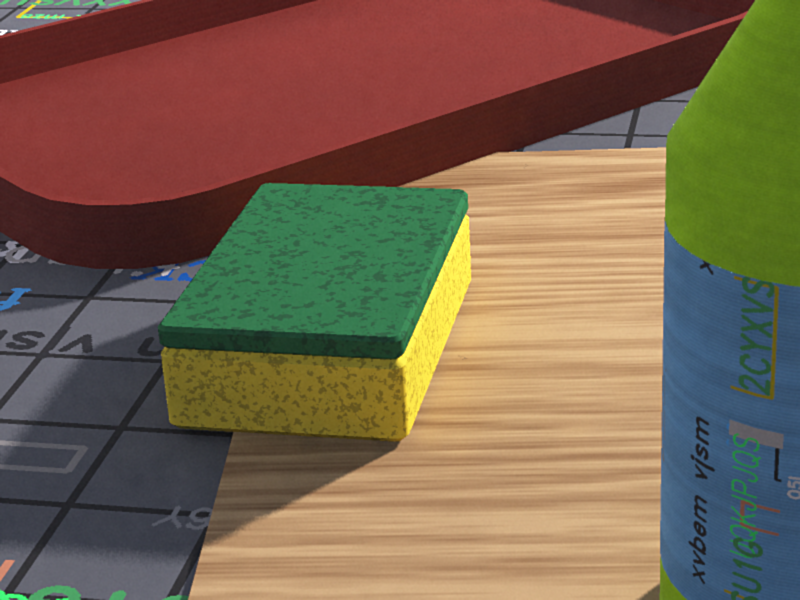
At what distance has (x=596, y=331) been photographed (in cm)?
46.8

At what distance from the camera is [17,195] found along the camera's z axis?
535 millimetres

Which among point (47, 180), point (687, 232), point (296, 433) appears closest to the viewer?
point (687, 232)

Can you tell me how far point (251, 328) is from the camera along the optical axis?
41.5 centimetres

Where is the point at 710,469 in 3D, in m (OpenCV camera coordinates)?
(0.055, 0.030, 0.315)

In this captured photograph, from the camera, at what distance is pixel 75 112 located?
64.5cm

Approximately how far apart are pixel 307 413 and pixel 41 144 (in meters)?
0.236

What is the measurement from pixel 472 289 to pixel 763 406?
200 mm

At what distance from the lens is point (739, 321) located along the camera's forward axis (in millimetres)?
298

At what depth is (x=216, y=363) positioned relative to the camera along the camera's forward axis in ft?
1.376

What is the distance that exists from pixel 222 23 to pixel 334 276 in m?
0.321

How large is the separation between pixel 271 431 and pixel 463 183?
0.545 feet

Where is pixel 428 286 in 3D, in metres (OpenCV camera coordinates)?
(0.007, -0.003, 0.436)

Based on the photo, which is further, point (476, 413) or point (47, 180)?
point (47, 180)

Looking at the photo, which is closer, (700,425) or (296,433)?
(700,425)

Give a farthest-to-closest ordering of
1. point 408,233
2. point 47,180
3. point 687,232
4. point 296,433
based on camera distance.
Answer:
1. point 47,180
2. point 408,233
3. point 296,433
4. point 687,232

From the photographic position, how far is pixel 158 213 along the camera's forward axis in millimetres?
518

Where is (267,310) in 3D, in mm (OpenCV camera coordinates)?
(-32, 3, 424)

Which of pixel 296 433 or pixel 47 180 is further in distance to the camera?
pixel 47 180

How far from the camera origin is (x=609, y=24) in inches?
27.89

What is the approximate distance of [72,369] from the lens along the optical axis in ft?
1.533

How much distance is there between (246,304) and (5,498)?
0.239 ft

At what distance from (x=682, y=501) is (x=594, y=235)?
0.207 meters
